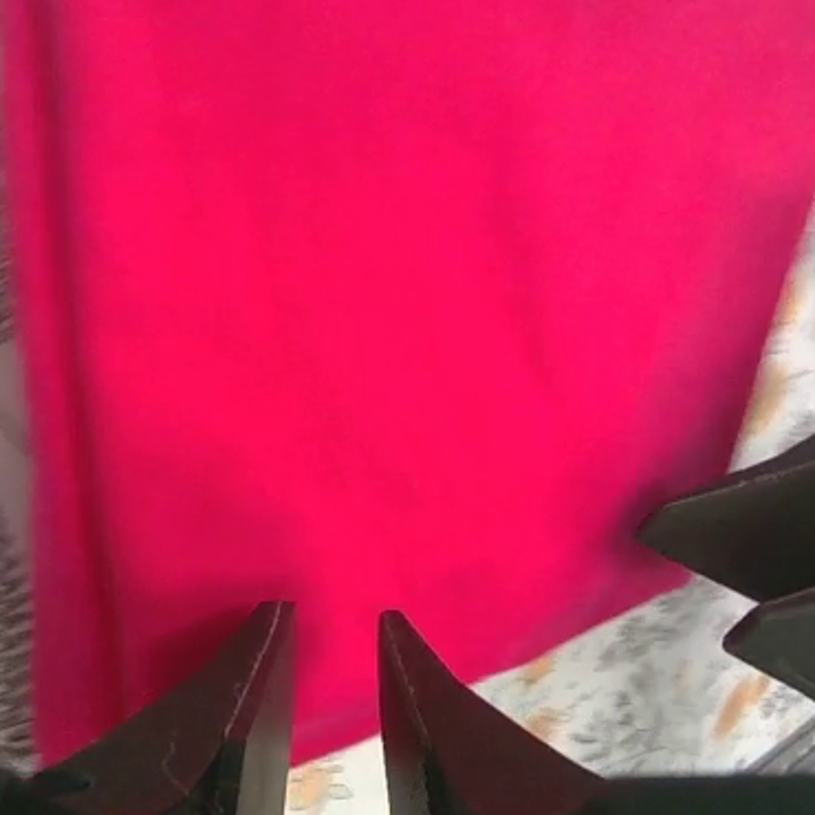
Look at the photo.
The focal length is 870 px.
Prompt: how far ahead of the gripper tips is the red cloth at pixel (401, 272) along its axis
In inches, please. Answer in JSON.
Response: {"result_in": 2.2}

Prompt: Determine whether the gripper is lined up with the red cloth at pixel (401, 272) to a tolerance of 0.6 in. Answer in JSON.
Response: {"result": false}

